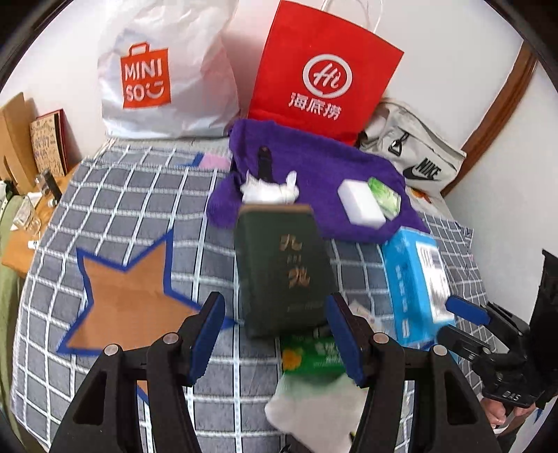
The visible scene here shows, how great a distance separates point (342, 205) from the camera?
1.072ft

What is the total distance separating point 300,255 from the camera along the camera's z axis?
7.29 inches

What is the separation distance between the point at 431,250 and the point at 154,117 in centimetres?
45.9

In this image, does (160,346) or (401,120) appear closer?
(160,346)

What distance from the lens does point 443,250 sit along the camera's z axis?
376mm

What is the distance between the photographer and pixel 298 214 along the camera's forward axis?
21.1 cm

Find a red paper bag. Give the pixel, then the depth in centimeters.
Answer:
(324,70), 26.4 centimeters

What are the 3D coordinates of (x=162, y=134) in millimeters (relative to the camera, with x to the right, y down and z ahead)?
(-186, -177, 284)

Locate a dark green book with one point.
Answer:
(283, 265)

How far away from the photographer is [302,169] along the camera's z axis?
34.9 centimetres

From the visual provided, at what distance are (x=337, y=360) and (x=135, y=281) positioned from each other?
0.214m

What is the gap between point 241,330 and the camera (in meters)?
0.195

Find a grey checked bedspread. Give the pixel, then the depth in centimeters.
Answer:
(122,195), 23.0 centimeters

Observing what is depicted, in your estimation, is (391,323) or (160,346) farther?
(391,323)

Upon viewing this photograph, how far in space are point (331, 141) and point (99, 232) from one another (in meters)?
0.410

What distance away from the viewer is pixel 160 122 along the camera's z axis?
10.16 inches

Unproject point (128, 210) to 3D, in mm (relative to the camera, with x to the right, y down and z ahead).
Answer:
(-185, -40, 223)

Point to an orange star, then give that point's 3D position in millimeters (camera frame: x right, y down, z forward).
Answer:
[129, 296], at (-147, 55, 175)

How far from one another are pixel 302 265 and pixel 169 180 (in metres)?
0.216

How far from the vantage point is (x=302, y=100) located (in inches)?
12.50

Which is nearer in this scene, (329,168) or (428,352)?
(428,352)
